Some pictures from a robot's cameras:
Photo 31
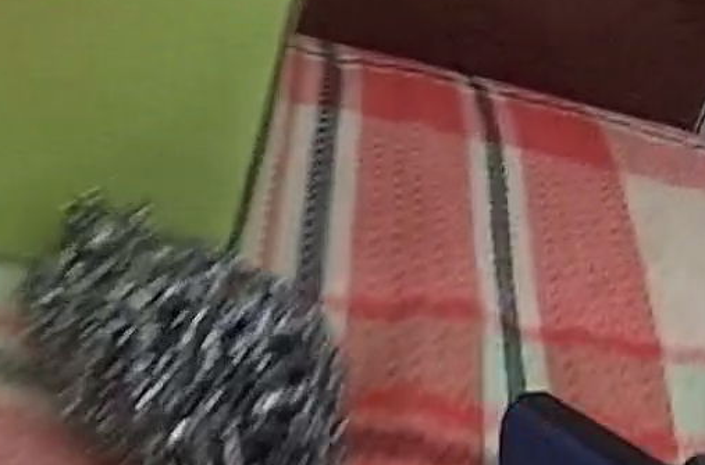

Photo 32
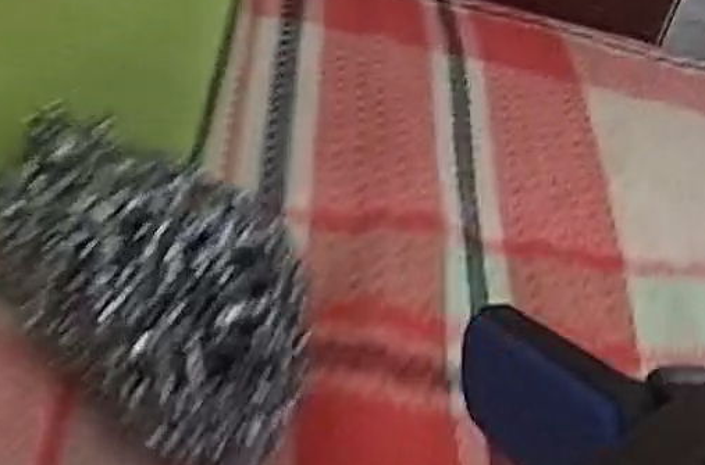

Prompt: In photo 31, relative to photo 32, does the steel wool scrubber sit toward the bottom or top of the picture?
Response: bottom

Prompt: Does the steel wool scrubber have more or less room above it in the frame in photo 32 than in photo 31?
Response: less

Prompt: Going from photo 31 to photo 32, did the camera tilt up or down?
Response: down

